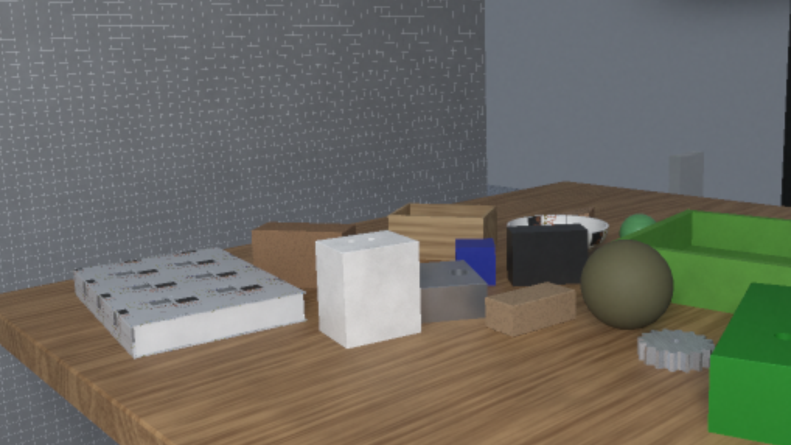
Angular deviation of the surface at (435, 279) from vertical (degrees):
89 degrees
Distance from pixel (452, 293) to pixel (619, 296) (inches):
5 inches
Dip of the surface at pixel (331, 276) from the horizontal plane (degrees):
90 degrees
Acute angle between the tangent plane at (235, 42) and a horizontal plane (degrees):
90 degrees
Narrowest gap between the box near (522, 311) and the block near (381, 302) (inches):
2 inches
